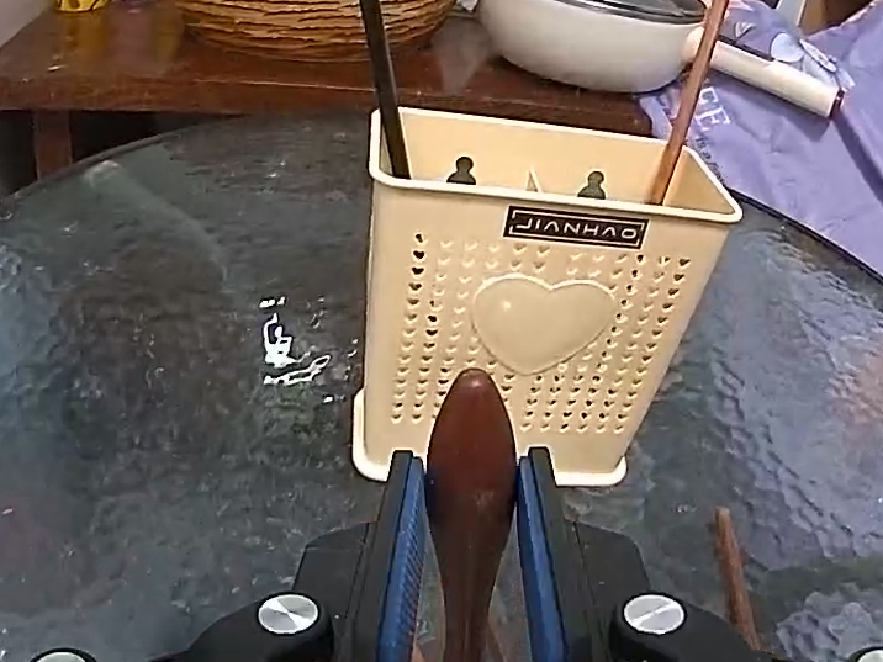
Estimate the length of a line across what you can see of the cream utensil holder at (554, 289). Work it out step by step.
True size: about 13.3 cm
Opposite edges: (368, 292), (693, 312)
Apparent size = sqrt((693 - 368)^2 + (312 - 292)^2) = 326 px
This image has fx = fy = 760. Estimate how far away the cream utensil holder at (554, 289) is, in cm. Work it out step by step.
Depth = focal length * true size / apparent size = 760 * 13.3 / 326 = 31.0 cm
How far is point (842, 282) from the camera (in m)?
0.595
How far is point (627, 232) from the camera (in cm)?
27.8
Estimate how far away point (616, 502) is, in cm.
35.6
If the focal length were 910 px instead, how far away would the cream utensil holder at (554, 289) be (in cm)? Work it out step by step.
Depth = focal length * true size / apparent size = 910 * 13.3 / 326 = 37.1 cm
